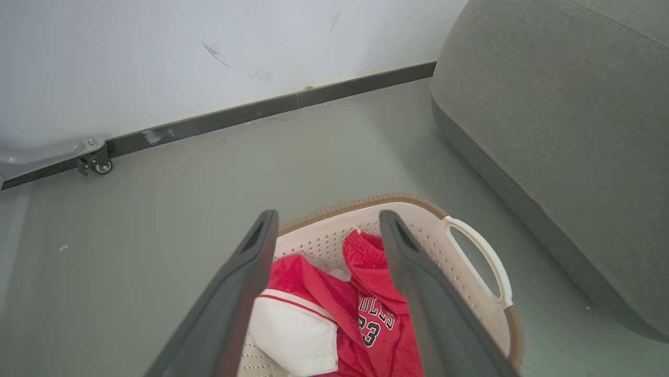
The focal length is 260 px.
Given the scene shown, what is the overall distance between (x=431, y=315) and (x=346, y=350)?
12.16 inches

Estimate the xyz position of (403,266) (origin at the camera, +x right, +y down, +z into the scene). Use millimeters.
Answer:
(22, 20, 78)

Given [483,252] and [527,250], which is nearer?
[483,252]

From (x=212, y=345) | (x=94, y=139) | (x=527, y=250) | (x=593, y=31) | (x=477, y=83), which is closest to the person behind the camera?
(x=212, y=345)

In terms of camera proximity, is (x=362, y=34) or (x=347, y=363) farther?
(x=362, y=34)

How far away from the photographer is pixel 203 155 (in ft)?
1.992

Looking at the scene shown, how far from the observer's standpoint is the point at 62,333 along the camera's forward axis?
1.270 feet

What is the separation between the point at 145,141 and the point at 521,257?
86.3 centimetres

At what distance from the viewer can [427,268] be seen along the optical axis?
7.2 cm

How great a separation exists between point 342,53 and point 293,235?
20.82 inches

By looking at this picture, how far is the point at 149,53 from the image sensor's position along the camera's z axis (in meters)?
0.484

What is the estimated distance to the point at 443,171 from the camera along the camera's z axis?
584 millimetres

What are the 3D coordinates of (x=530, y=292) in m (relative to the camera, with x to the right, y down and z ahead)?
(0.344, 0.161, 0.430)

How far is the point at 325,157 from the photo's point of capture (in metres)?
0.607

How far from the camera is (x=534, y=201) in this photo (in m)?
0.387

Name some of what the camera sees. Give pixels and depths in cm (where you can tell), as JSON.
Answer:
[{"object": "dark baseboard", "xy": [261, 112], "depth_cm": 67.3}, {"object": "basket", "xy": [470, 293]}, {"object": "caster", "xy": [102, 168], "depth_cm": 55.7}]

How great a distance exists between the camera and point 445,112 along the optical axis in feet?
1.681

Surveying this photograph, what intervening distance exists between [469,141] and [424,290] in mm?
495
